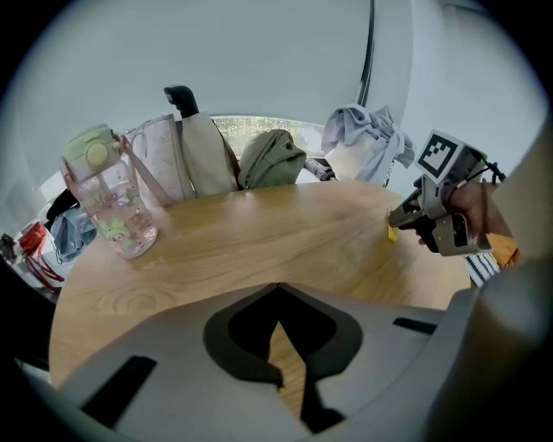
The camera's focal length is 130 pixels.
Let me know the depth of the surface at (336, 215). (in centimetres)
About 25.4 centimetres.
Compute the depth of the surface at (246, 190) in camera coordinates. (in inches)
Roughly 12.1 inches from the viewpoint.
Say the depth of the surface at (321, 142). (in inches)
The camera is 24.8 inches from the surface at (321, 142).
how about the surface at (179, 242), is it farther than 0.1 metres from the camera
Yep.
